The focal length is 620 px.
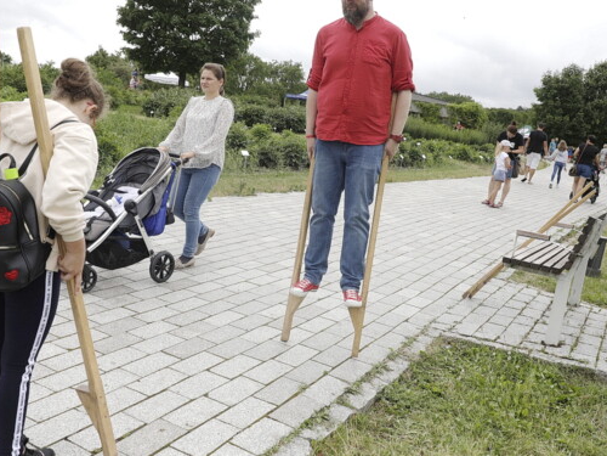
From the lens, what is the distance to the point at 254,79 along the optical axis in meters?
72.1

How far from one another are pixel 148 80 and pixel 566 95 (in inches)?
1457

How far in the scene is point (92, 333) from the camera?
13.2 ft

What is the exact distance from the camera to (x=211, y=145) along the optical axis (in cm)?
562

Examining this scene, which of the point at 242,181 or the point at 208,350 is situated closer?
the point at 208,350

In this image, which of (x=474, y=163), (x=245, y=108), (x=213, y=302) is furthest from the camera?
(x=474, y=163)

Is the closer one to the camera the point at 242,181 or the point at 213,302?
the point at 213,302

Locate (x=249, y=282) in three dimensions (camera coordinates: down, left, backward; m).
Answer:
(0.50, 0.50, -5.69)

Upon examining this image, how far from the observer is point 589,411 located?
12.2ft

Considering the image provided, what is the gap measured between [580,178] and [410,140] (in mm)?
9387

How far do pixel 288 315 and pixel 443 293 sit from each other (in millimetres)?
2322

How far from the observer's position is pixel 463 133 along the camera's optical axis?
127 ft

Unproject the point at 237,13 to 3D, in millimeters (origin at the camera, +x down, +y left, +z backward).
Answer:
(-14709, 4568, -42545)

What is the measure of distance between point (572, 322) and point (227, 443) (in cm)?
358

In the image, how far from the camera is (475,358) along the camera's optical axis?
432 centimetres

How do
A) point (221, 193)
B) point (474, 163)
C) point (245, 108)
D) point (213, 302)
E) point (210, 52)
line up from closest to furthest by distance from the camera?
1. point (213, 302)
2. point (221, 193)
3. point (245, 108)
4. point (474, 163)
5. point (210, 52)

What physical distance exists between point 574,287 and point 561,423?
2.51m

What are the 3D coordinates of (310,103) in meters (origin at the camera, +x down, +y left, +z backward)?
(-0.82, -0.04, -4.13)

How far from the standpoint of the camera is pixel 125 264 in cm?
495

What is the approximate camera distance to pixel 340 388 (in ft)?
11.9

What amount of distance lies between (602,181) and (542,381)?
27583mm

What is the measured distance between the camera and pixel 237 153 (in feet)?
48.8

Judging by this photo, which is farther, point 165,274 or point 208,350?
point 165,274
